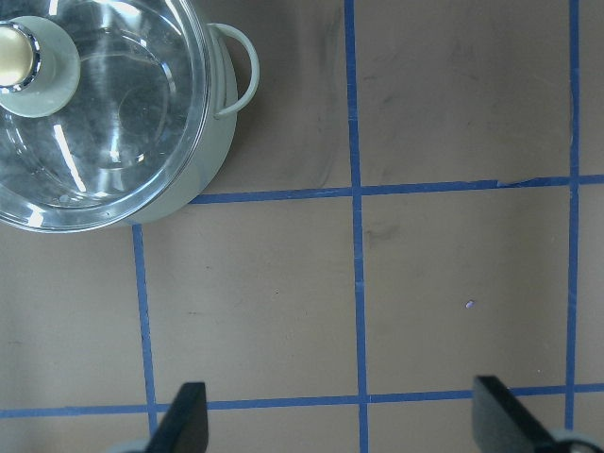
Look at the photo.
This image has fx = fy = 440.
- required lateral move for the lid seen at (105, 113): Left.
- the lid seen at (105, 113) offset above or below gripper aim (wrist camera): Up: 131 mm.
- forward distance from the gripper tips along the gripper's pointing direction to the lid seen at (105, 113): 206 mm.
